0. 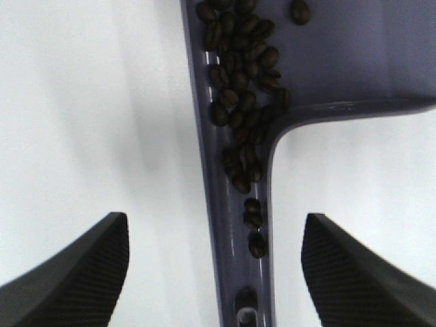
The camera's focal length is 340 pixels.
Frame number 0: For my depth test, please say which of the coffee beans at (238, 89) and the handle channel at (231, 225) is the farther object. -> I think the handle channel.
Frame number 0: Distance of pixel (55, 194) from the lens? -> The camera is 172 millimetres from pixel (55, 194).
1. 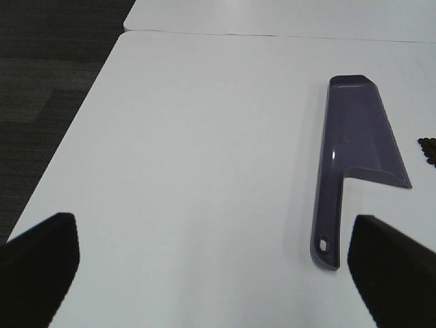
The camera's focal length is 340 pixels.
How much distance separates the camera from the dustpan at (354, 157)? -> 455 millimetres or so.
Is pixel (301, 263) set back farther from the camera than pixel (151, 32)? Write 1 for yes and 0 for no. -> 0
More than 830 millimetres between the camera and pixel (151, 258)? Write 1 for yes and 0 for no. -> 0
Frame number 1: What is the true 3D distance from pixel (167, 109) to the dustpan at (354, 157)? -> My estimate is 282 millimetres.
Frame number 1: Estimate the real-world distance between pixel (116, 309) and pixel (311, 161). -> Close to 295 millimetres.
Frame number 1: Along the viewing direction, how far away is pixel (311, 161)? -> Looks like 459 millimetres.
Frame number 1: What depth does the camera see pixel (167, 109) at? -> Pixel (167, 109) sits about 526 millimetres away.
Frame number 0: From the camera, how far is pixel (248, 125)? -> Maybe 158 millimetres.
